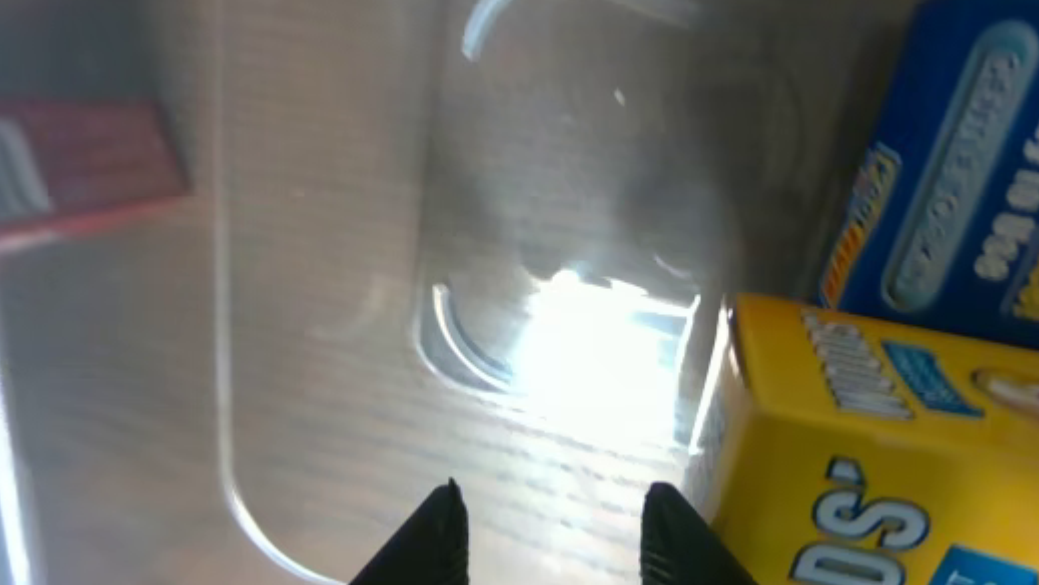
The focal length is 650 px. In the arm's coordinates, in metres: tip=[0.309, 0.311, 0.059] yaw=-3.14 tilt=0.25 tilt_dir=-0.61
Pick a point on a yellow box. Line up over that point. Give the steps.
Yellow box: pixel (945, 479)
Going straight down, the gripper lands at: (612, 363)
Error right in the picture ≈ 0.048 m
Error up in the picture ≈ 0.019 m (measured parallel to the ground, though from here the point appears below the landing spot)
Picture right, in the arm's axes = (cos(yaw), sin(yaw)) = (cos(-3.14), sin(-3.14)) = (-1.000, -0.002)
Picture up, in the arm's axes = (-sin(yaw), cos(yaw)) = (0.002, -1.000)
Move = error right * picture right + error up * picture up = 0.048 * (-1.000, -0.002) + 0.019 * (0.002, -1.000) = (-0.048, -0.019) m
Target = tip + move = (0.309, 0.311) + (-0.048, -0.019) = (0.261, 0.292) m
Distance to move = sqrt((-0.048)^2 + (-0.019)^2) = 0.052 m
Lined up before moving (within 0.02 m)? 0.052 >= 0.02, so no
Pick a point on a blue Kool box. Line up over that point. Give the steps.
Blue Kool box: pixel (1021, 239)
Going straight down, the gripper lands at: (612, 363)
Error right in the picture ≈ 0.067 m
Error up in the picture ≈ 0.041 m
Picture right, in the arm's axes = (cos(yaw), sin(yaw)) = (cos(-3.14), sin(-3.14)) = (-1.000, -0.002)
Picture up, in the arm's axes = (-sin(yaw), cos(yaw)) = (0.002, -1.000)
Move = error right * picture right + error up * picture up = 0.067 * (-1.000, -0.002) + 0.041 * (0.002, -1.000) = (-0.067, -0.041) m
Target = tip + move = (0.309, 0.311) + (-0.067, -0.041) = (0.242, 0.270) m
Distance to move = sqrt((-0.067)^2 + (-0.041)^2) = 0.079 m
Lined up before moving (within 0.02 m)? 0.079 >= 0.02, so no
